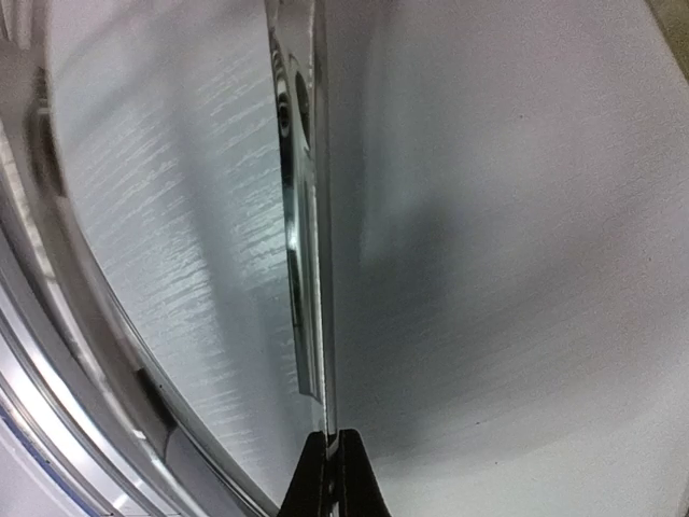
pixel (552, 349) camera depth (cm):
8.9
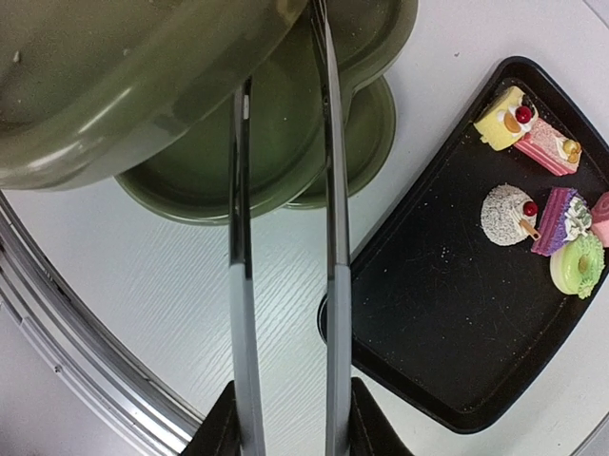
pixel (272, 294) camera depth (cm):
30.0
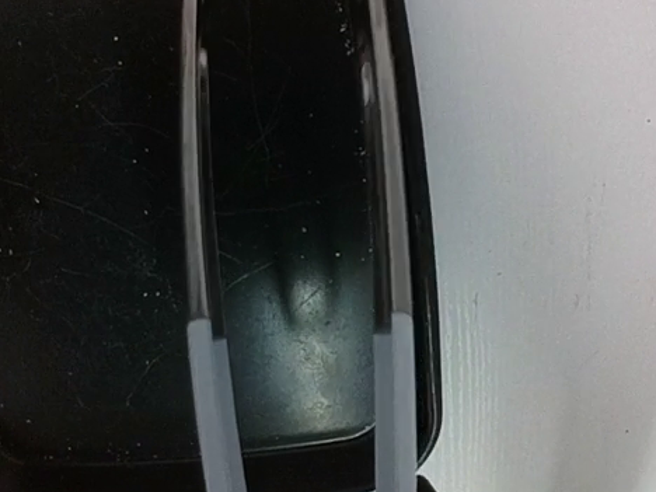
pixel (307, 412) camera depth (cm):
19.9
